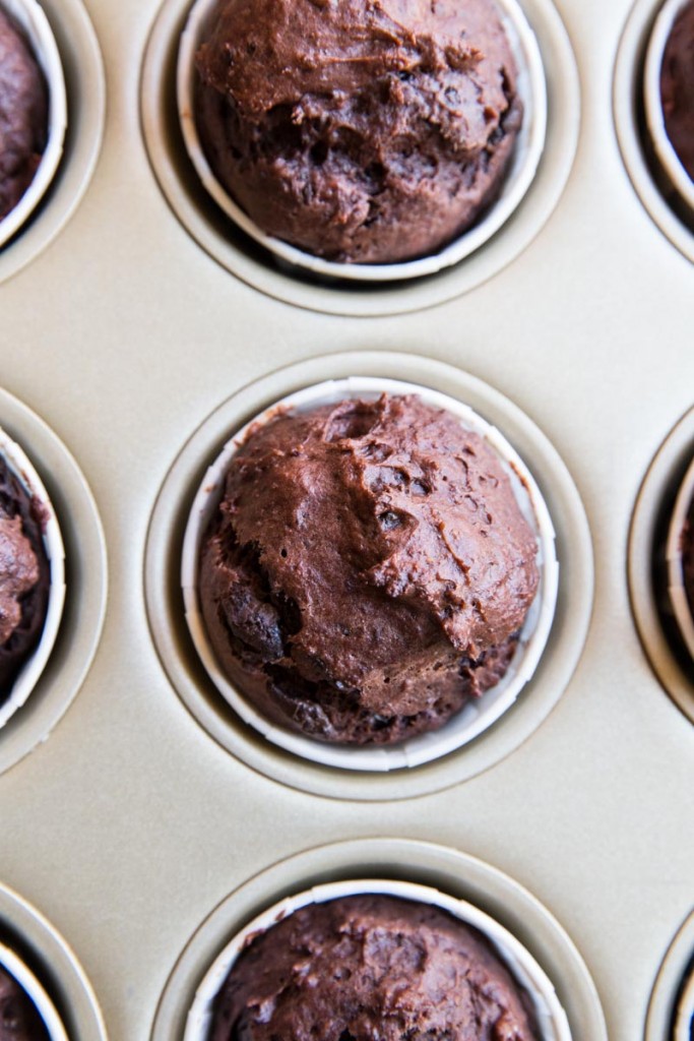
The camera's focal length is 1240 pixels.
* **camera depth of the white paper cupcake liner at x=475, y=708:** 0.213 m.
* **estimated 3D distance, the white paper cupcake liner at x=475, y=708 to the circular indentation in pan at x=194, y=670:** 0.049 m.
* **camera range to the circular indentation in pan at x=194, y=670:** 0.215 m.
* **range to the surface at x=528, y=72:** 0.219 m.
* **sensor-to-surface at x=382, y=722 distance:** 0.208 m.
